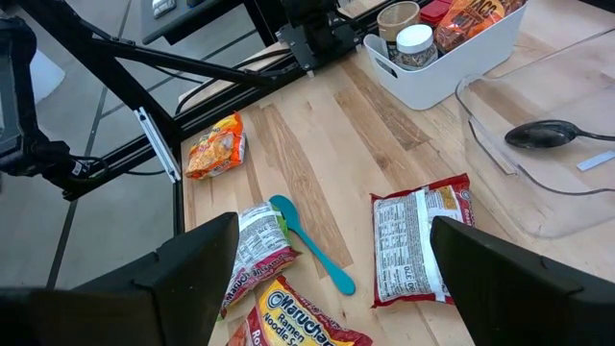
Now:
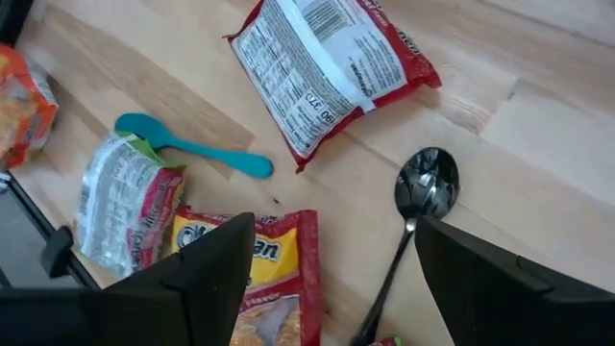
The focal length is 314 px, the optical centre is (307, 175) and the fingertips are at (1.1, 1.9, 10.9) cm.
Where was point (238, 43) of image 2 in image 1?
[379, 206]
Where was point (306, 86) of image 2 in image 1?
[408, 261]
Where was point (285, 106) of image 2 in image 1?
[388, 263]
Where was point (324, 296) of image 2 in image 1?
out of view
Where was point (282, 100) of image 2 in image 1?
[388, 258]
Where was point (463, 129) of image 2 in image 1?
out of view
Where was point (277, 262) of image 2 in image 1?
out of view
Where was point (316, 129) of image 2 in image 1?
[400, 289]
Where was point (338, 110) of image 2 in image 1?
[420, 287]
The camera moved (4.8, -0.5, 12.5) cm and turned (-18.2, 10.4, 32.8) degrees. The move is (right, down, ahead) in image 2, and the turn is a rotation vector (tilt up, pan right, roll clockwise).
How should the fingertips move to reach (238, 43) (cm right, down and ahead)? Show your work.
Match in image 1: (379, 206)
Lens distortion: small
With the camera's turn undone = (379, 206) rotated by (18.2, -10.4, -32.8) degrees = (302, 82)
Parallax in x = 302 - 238 = 64 px
Pixels from centre = 302 - 307 = -5 px
Depth = (focal length × move right - pixels from centre × move ahead) / parallax = (314 × 4.8 - (-5) × 12.5) / 64 = (1507.2 - (-62.5)) / 64 = 1569.7 / 64 = 24.5 cm
Right of the camera = (x - centre x) × depth / focal length = (238 - 307) × 24.5 / 314 = -5.4 cm
Down from the camera = (y - centre y) × depth / focal length = (43 - 175) × 24.5 / 314 = -10.3 cm
From the fingertips = (right, down, depth) - fingertips = (-5.4, -10.3, 24.5) - (1.1, 1.9, 10.9) = (-6.5, -12.2, 13.6) cm
Between the fingers? no
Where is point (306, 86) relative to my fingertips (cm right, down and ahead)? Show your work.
Match in image 1: (408, 261)
Lens distortion: small
With the camera's turn undone = (408, 261) rotated by (18.2, -10.4, -32.8) degrees = (351, 114)
Parallax in x = 351 - 306 = 45 px
Pixels from centre = 351 - 307 = 44 px
Depth = (focal length × move right - pixels from centre × move ahead) / parallax = (314 × 4.8 - 44 × 12.5) / 45 = (1507.2 - 550) / 45 = 957.2 / 45 = 21.3 cm
Right of the camera = (x - centre x) × depth / focal length = (306 - 307) × 21.3 / 314 = -0.1 cm
Down from the camera = (y - centre y) × depth / focal length = (86 - 175) × 21.3 / 314 = -6.0 cm
From the fingertips = (right, down, depth) - fingertips = (-0.1, -6.0, 21.3) - (1.1, 1.9, 10.9) = (-1.2, -7.9, 10.4) cm
Between the fingers? no
